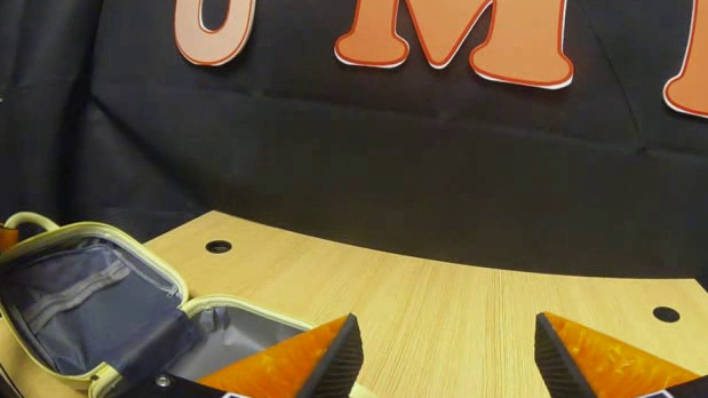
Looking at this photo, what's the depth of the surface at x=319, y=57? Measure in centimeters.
Roughly 54.2 cm.

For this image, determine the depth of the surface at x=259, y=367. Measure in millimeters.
Close to 112 mm.

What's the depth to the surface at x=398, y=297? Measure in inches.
It's about 21.9 in away.

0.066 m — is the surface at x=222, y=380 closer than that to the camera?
No

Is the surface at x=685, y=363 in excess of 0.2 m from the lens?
Yes

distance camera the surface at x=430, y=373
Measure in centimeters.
Approximately 40.3 cm.

